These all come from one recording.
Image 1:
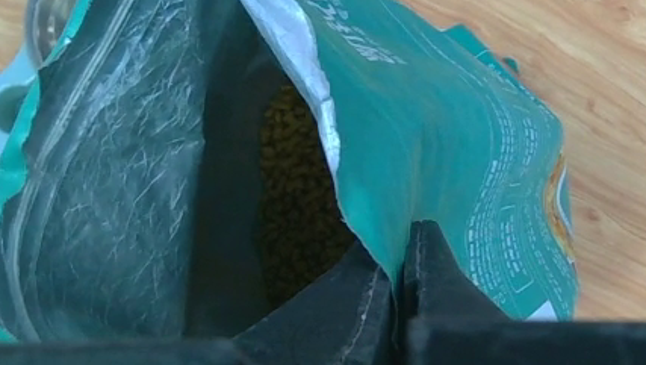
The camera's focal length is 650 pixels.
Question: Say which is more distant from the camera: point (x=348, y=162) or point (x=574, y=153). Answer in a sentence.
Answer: Of point (x=348, y=162) and point (x=574, y=153), the more remote from the camera is point (x=574, y=153).

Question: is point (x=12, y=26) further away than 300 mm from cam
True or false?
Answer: True

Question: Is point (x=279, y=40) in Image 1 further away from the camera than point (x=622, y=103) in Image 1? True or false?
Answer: False

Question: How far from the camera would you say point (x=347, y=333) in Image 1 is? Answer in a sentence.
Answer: The camera sees point (x=347, y=333) in Image 1 at a depth of 84 mm.

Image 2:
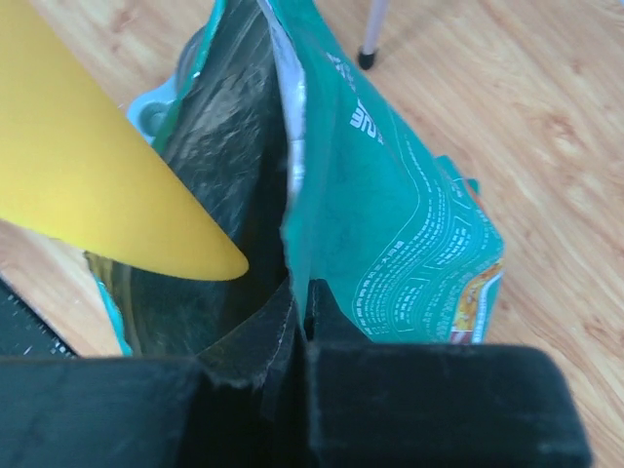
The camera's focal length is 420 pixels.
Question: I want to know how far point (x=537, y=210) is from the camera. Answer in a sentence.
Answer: From the lens, point (x=537, y=210) is about 459 mm away.

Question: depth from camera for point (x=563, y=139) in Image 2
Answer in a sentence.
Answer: Seen from the camera, point (x=563, y=139) in Image 2 lies at a depth of 459 mm.

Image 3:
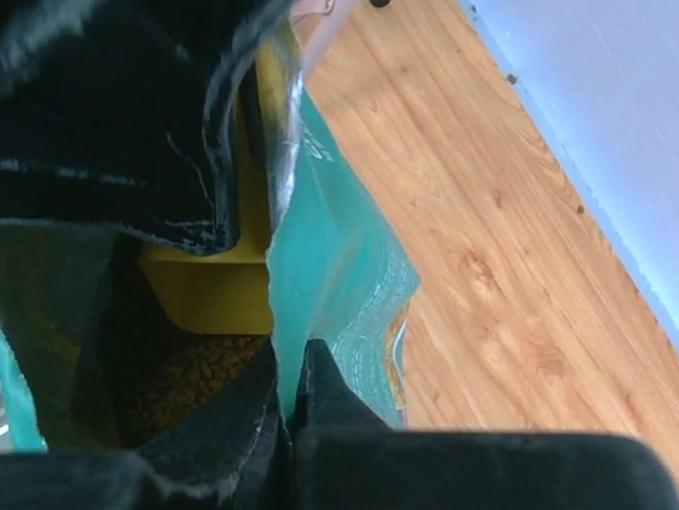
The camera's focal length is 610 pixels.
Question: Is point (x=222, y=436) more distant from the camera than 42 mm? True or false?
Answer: True

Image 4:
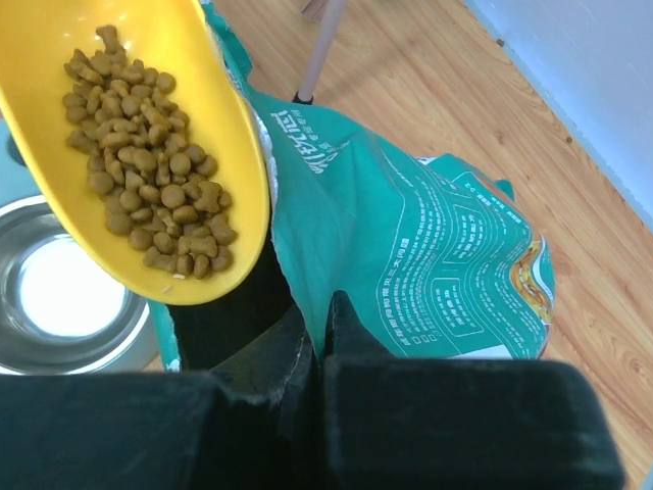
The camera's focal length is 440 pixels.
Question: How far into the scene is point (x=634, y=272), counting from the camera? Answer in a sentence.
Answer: Judging by eye, point (x=634, y=272) is 529 mm from the camera.

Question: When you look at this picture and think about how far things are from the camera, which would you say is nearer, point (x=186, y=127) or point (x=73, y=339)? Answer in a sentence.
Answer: Of point (x=73, y=339) and point (x=186, y=127), the one nearer the lens is point (x=186, y=127).

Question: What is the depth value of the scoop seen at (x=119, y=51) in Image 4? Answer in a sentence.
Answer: Judging by eye, the scoop seen at (x=119, y=51) in Image 4 is 147 mm from the camera.

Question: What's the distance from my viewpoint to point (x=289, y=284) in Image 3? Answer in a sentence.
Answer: The range from the camera to point (x=289, y=284) in Image 3 is 113 mm.

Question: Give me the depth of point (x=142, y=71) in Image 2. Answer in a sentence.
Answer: The distance between the lens and point (x=142, y=71) in Image 2 is 456 mm.

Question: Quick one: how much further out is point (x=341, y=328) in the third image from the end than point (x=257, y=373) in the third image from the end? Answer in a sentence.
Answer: Seen from the camera, point (x=341, y=328) in the third image from the end lies further off than point (x=257, y=373) in the third image from the end by about 27 mm.

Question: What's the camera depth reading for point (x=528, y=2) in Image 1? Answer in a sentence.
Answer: The image puts point (x=528, y=2) in Image 1 at a depth of 479 mm.

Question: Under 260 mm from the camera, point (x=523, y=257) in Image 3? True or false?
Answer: False

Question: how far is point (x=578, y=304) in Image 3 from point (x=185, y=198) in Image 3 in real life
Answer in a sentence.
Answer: Point (x=185, y=198) in Image 3 and point (x=578, y=304) in Image 3 sit about 567 mm from each other.

